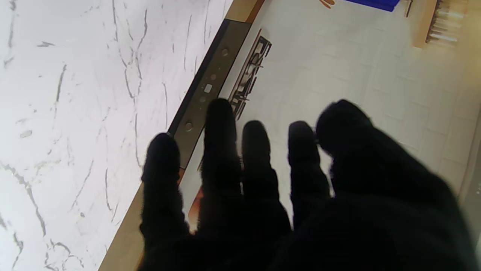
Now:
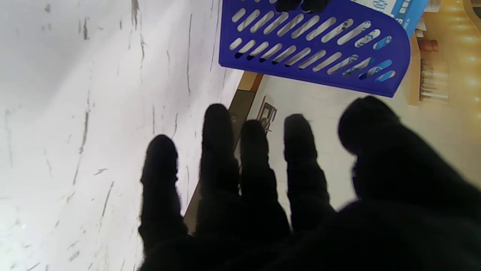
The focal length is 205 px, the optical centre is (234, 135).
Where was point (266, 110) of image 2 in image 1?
[260, 44]
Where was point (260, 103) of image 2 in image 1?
[255, 37]
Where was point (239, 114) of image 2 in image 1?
[231, 48]
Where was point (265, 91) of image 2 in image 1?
[261, 23]
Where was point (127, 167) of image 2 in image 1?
[85, 55]
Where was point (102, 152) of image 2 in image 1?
[47, 20]
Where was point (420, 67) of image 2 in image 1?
[435, 4]
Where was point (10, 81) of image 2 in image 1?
out of view
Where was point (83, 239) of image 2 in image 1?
[34, 119]
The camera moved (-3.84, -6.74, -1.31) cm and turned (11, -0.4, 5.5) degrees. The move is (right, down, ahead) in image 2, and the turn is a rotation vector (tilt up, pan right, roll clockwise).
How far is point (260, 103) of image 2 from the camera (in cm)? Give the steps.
Match in image 1: (255, 37)
Lens distortion: small
Without the rotation = (255, 37) rotated by (-11, 0.4, -5.5) degrees = (248, 80)
Shift in y = 80 - 103 = -23 px
Pixels from centre = 80 - 135 = -55 px
Depth = (focal length · move down - pixels from centre · move ahead) / shift = (205 · (-6.74) - (-55) · (-1.31)) / (-23) = (-1381.7 - 72.05) / (-23) = -1453.75 / (-23) = 63.2 cm
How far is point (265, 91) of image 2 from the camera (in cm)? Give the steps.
Match in image 1: (261, 23)
Lens distortion: small
Without the rotation = (261, 23) rotated by (-11, 0.4, -5.5) degrees = (252, 68)
Shift in y = 68 - 91 = -23 px
Pixels from centre = 68 - 135 = -67 px
Depth = (focal length · move down - pixels from centre · move ahead) / shift = (205 · (-6.74) - (-67) · (-1.31)) / (-23) = (-1381.7 - 87.77) / (-23) = -1469.47 / (-23) = 63.9 cm
